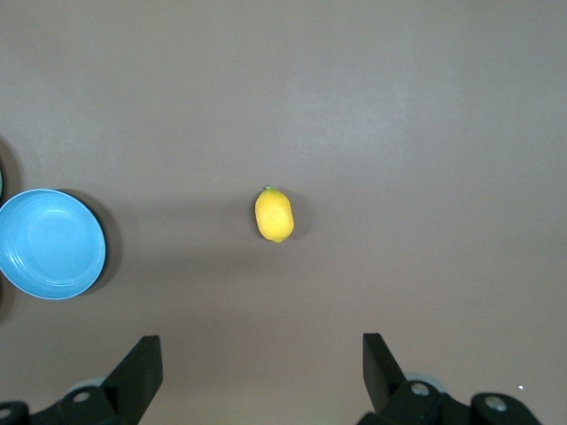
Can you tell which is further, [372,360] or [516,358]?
[516,358]

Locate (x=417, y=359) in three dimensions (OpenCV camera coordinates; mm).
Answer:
(247, 272, 637)

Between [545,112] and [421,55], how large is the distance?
22.5 cm

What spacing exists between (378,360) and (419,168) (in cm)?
50.9

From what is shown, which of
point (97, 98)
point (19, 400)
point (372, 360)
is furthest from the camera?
point (19, 400)

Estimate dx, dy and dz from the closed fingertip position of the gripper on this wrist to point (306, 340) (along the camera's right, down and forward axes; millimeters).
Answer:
(49, 176, 473)

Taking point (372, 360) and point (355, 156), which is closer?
point (372, 360)

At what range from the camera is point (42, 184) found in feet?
1.966

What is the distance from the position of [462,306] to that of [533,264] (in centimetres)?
14.4

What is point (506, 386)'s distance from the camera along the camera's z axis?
0.642 meters

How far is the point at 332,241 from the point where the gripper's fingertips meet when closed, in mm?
449

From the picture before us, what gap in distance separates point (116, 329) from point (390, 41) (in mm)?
702

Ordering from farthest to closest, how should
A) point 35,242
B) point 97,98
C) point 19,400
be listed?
point 19,400 > point 35,242 > point 97,98

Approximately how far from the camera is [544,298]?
0.610 m

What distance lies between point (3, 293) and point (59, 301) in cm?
10.7

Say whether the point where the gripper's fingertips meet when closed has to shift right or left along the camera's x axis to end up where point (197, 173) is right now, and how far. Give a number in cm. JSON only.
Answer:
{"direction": "left", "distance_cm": 14.1}

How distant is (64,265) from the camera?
616 mm

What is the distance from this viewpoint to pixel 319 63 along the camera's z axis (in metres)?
0.553

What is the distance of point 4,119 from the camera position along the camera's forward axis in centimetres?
58.2

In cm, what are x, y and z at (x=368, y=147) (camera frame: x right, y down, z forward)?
(13.9, -11.1, 57.4)

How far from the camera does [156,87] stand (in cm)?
56.7

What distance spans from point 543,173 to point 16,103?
2.955 ft

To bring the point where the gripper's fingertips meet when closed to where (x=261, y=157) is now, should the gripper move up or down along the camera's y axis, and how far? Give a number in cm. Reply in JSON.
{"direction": "up", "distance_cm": 15.6}

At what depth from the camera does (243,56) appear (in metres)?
0.555

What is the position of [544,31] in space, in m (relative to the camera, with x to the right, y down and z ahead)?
(0.407, -0.287, 0.536)

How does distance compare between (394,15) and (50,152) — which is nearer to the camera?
(394,15)

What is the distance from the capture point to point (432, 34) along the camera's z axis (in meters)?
0.541
